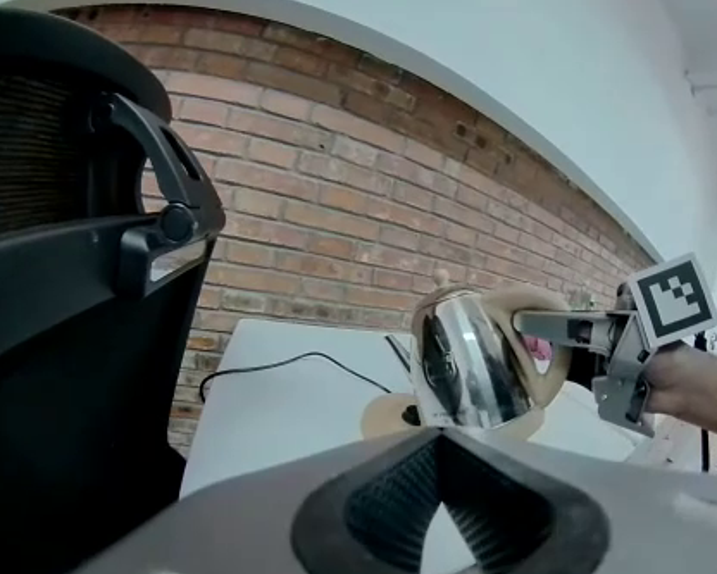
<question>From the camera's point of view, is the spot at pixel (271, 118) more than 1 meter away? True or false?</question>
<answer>False</answer>
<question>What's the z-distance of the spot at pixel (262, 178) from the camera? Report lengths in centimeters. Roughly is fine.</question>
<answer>Close to 60 centimeters.</answer>
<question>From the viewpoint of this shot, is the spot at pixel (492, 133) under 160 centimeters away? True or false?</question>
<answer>True</answer>
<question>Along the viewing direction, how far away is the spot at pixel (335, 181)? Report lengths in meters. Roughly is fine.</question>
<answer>0.64 meters, roughly.</answer>
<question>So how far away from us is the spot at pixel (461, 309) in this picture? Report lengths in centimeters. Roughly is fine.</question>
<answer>Looks like 27 centimeters.</answer>
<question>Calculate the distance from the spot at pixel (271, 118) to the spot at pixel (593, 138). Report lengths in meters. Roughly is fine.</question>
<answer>Roughly 1.00 meters in a straight line.</answer>
